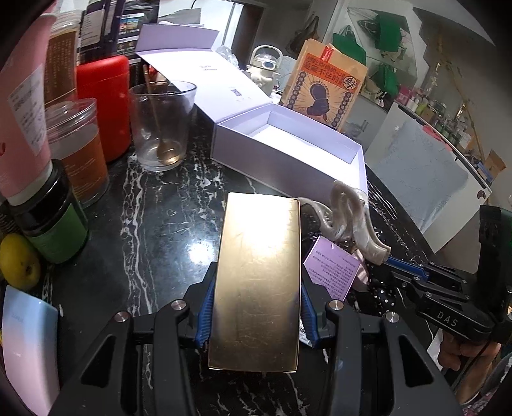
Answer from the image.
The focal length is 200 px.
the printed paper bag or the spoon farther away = printed paper bag
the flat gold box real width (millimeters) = 43
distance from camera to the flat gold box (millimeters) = 95
